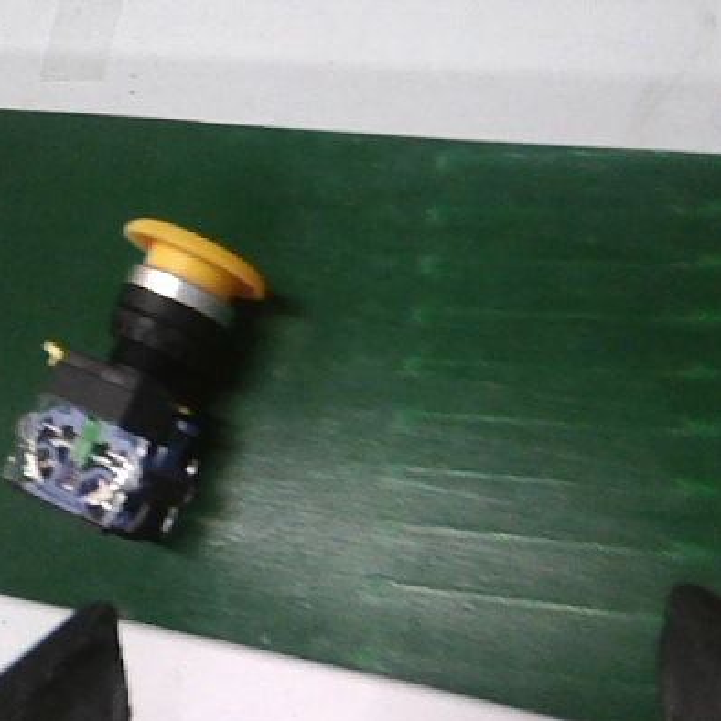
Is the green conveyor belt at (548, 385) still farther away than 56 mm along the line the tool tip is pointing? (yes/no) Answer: yes
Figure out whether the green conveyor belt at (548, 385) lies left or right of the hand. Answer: right
